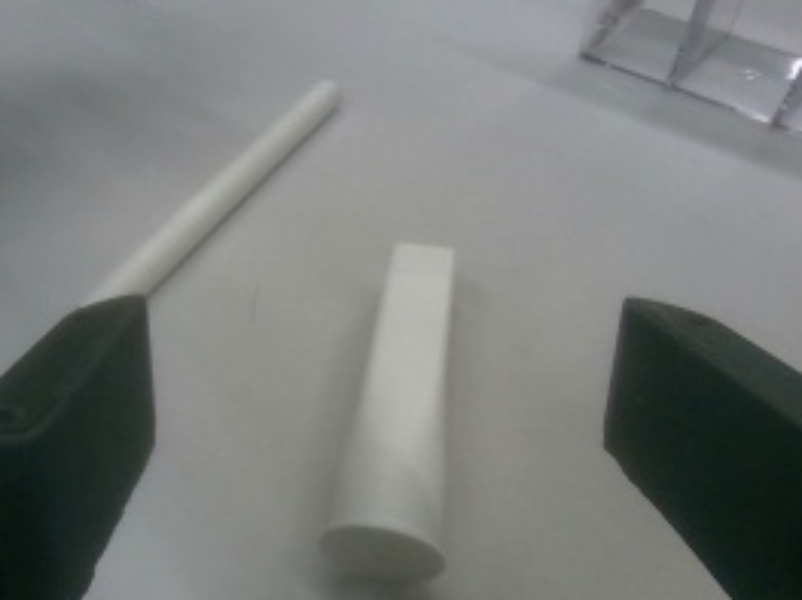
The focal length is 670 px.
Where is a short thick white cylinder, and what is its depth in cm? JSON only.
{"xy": [379, 540], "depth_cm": 13.4}
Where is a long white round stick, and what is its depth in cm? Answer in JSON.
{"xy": [166, 251], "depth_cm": 21.0}
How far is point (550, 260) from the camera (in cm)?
21.2
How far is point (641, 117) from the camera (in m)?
0.26
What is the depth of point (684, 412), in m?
0.08
